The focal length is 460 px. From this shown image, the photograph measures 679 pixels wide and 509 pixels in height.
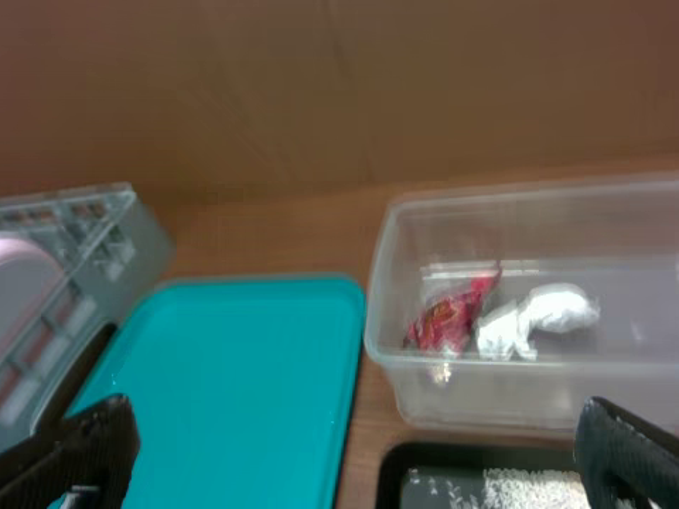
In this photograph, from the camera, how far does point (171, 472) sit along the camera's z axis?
1.391 feet

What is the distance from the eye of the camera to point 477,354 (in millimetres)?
419

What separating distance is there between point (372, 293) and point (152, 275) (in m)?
0.39

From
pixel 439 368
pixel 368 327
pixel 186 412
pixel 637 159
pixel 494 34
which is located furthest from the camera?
pixel 637 159

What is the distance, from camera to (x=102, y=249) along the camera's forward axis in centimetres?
57.5

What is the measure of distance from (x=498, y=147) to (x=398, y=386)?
0.39 m

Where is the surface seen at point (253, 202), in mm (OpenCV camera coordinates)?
(-136, -83, 741)

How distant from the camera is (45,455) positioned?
0.230 feet

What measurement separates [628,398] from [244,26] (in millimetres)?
554

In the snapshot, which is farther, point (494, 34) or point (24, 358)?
point (494, 34)

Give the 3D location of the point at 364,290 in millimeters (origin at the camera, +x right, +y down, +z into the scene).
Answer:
(29, 42, 531)

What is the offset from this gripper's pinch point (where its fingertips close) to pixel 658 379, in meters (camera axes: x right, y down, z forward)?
(0.202, 0.046, 0.191)

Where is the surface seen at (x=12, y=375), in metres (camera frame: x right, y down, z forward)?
(-0.322, 0.119, 0.459)

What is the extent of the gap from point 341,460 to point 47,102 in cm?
67.3

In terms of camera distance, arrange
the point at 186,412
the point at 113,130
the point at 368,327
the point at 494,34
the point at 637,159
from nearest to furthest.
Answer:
the point at 368,327 → the point at 186,412 → the point at 494,34 → the point at 637,159 → the point at 113,130

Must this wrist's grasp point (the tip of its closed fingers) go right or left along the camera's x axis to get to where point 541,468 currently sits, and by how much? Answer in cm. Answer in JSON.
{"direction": "right", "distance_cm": 14.7}

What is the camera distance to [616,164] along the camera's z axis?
1.903 feet

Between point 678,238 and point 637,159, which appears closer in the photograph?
point 678,238

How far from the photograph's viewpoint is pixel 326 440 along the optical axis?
407 mm

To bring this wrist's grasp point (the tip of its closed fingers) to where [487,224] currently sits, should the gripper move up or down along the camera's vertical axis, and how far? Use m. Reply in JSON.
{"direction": "up", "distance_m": 0.065}

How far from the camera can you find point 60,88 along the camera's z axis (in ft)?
2.22

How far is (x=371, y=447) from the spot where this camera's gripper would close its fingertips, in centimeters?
32.7

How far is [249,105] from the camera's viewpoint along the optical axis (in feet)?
2.09

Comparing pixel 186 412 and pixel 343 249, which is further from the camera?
pixel 343 249

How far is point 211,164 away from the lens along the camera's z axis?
0.72m

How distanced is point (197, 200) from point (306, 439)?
496mm

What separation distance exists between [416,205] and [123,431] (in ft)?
1.27
